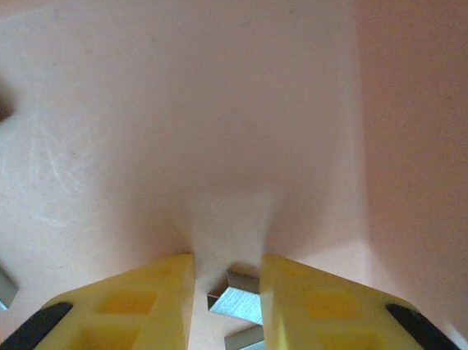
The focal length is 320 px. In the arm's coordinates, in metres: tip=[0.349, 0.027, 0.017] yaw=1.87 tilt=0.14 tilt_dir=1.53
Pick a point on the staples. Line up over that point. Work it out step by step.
Staples: pixel (236, 305)
Spot straight below the gripper: (226, 265)
Error right in the image ≈ 0.002 m
Error up in the image ≈ -0.012 m
Image right, in the arm's axes = (cos(yaw), sin(yaw)) = (cos(1.87), sin(1.87)) = (-0.295, 0.956)
Image up, in the arm's axes = (-sin(yaw), cos(yaw)) = (-0.956, -0.295)
Move = error right × image right + error up × image up = 0.002 × (-0.295, 0.956) + (-0.012) × (-0.956, -0.295) = (0.011, 0.005) m
Goal = tip + move = (0.349, 0.027) + (0.011, 0.005) = (0.360, 0.032) m
Length of the move = √(0.011² + 0.005²) = 0.012 m
Lined up before moving (within 0.02 m)? 0.012 < 0.02, so yes
